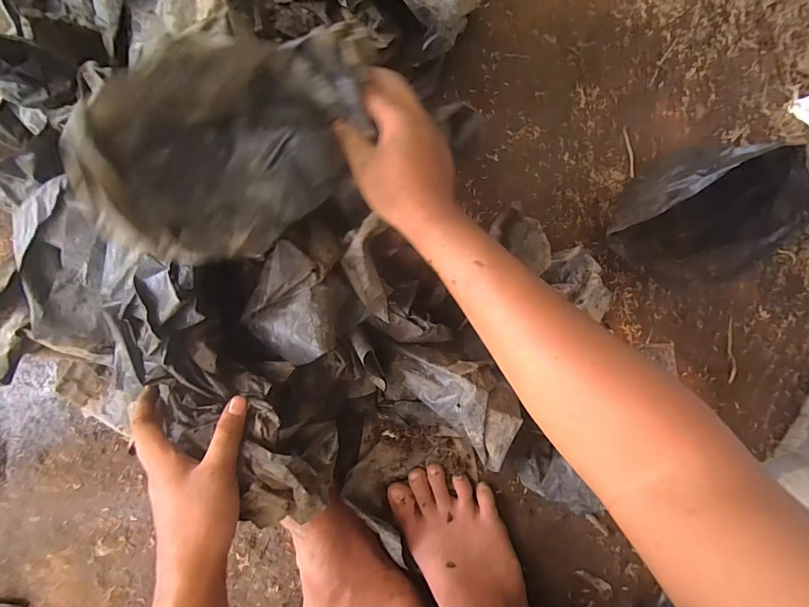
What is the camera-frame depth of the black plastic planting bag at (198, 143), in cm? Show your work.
Edges: (60, 135), (375, 135)
Real size across the view ≈ 24.5 cm
Size in pixels = 375 - 60 = 315 px
Focal length ≈ 400 px
Distance from the camera = focal length × real size / size in pixels = 400 × 24.5 / 315 = 31.1 cm
